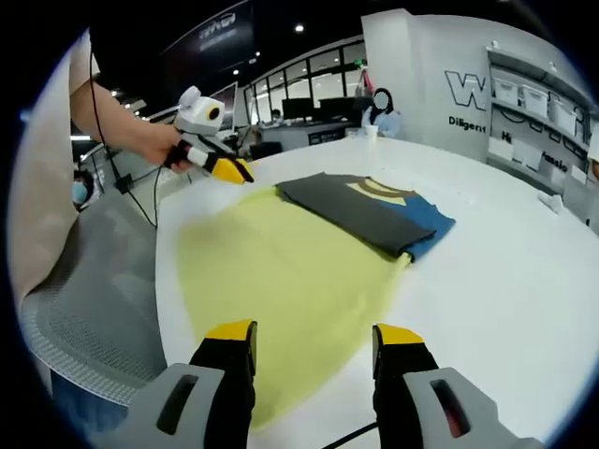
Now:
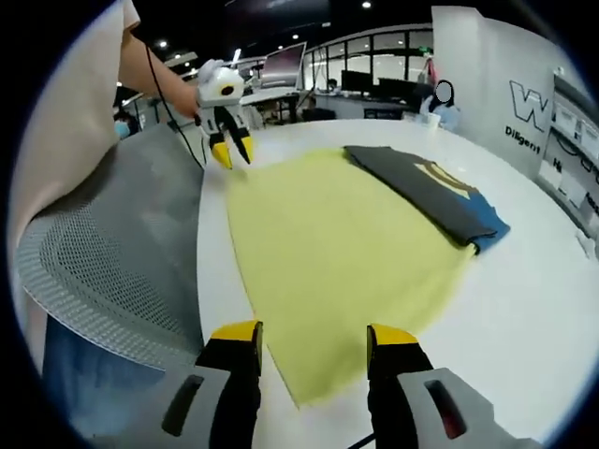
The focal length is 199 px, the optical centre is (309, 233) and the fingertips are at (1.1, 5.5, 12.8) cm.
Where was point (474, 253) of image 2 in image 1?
[410, 262]
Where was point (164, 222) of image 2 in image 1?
[131, 281]
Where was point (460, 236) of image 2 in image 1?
[390, 248]
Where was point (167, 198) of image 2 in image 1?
[131, 259]
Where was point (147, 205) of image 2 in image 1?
[116, 267]
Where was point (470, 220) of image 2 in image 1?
[404, 227]
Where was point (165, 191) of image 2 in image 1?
[129, 251]
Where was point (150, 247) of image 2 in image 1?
[122, 306]
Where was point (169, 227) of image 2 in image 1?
[137, 286]
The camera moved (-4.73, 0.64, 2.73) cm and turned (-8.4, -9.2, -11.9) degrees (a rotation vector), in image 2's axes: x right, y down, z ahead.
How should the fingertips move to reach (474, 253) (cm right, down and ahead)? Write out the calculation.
Match in image 1: (410, 262)
Lens distortion: too large to triangulate
Estimated depth ≈ 18.5 cm
Right of the camera ≈ 20.7 cm
Down from the camera ≈ 2.5 cm
From the fingertips = (right, down, depth) − fingertips = (20.7, 2.5, 18.5) − (1.1, 5.5, 12.8) = (19.6, -3.0, 5.7) cm
Between the fingers? no
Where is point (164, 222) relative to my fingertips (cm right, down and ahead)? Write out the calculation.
Match in image 1: (131, 281)
Lens distortion: too large to triangulate
Estimated depth ≈ 19.6 cm
Right of the camera ≈ -17.9 cm
Down from the camera ≈ -1.5 cm
From the fingertips = (right, down, depth) − fingertips = (-17.9, -1.5, 19.6) − (1.1, 5.5, 12.8) = (-19.0, -7.0, 6.8) cm
Between the fingers? no
